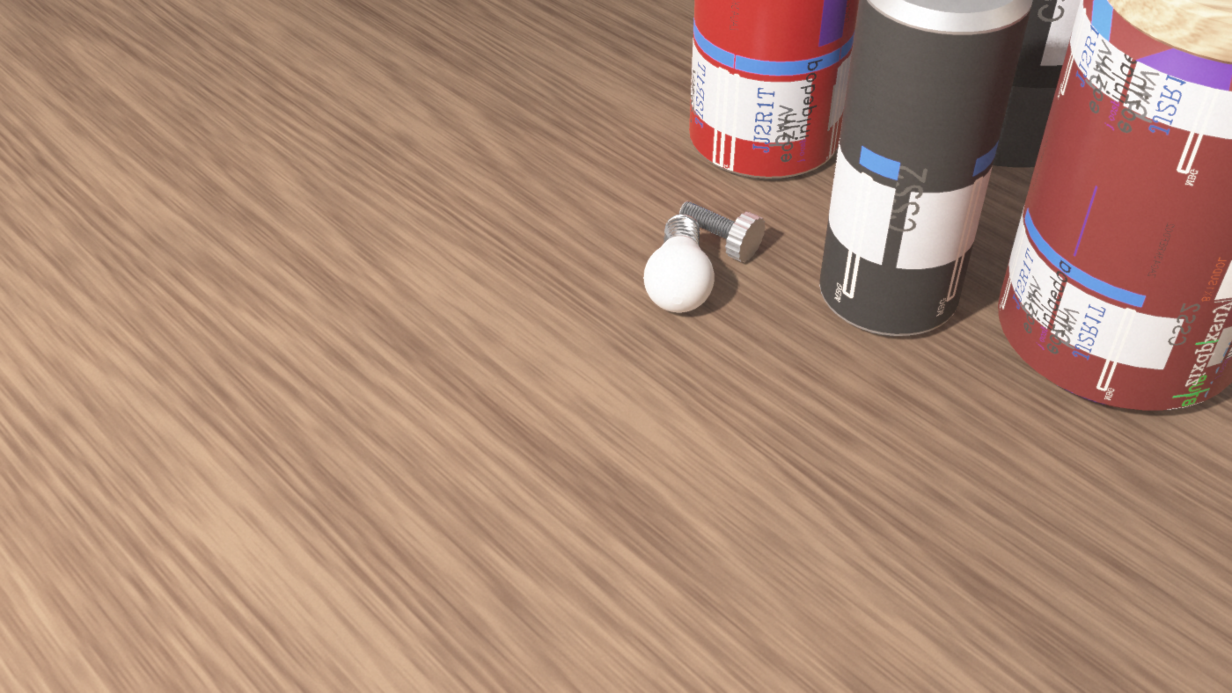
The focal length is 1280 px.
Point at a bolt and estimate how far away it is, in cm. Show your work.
Position in the image: (735, 233)
Edges: (681, 208), (759, 243)
Size in the image = sqrt((759 - 681)^2 + (243 - 208)^2) = 85 px
True size ≈ 3.5 cm
Distance from the camera = focal length * true size / size in the image = 1280 * 3.5 / 85 = 52.7 cm
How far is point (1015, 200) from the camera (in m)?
0.538
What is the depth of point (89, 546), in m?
0.409
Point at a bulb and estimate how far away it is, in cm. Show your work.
Position in the image: (679, 268)
Edges: (655, 252), (713, 280)
Size in the image = sqrt((713 - 655)^2 + (280 - 252)^2) = 64 px
True size ≈ 2.4 cm
Distance from the camera = focal length * true size / size in the image = 1280 * 2.4 / 64 = 48.0 cm
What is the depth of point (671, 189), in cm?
54.4
